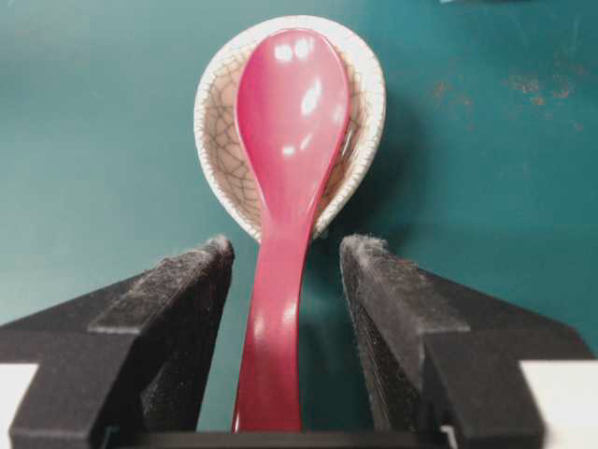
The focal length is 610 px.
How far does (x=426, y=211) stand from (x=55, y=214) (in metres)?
0.13

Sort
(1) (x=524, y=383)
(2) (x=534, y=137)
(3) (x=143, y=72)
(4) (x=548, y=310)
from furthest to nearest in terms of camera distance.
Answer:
(3) (x=143, y=72), (2) (x=534, y=137), (4) (x=548, y=310), (1) (x=524, y=383)

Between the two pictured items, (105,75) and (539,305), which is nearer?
(539,305)

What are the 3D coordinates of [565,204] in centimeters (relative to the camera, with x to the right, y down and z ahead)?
(8.9, -1.0, 20.0)

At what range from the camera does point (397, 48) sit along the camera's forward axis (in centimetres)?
24.2

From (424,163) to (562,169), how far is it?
0.151 feet

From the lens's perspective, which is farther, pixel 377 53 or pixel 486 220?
pixel 377 53

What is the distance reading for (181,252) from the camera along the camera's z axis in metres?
0.21

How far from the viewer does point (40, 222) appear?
0.723 ft

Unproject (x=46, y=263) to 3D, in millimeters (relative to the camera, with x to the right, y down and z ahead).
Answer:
(-87, 10, 212)

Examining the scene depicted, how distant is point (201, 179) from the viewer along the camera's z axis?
22.2cm

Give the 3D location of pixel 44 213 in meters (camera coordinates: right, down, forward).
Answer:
(-0.092, -0.007, 0.222)

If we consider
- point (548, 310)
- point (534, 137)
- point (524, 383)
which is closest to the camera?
point (524, 383)

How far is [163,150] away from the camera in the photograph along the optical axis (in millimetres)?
231

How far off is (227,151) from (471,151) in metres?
0.09

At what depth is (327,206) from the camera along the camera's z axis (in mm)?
185

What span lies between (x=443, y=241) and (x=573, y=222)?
0.138ft

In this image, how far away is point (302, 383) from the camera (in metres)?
0.18

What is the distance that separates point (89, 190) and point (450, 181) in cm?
13.1

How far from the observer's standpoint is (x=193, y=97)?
24.2 cm

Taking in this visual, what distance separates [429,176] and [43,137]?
150 mm

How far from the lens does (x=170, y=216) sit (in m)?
0.22

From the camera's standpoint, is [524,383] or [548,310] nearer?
[524,383]
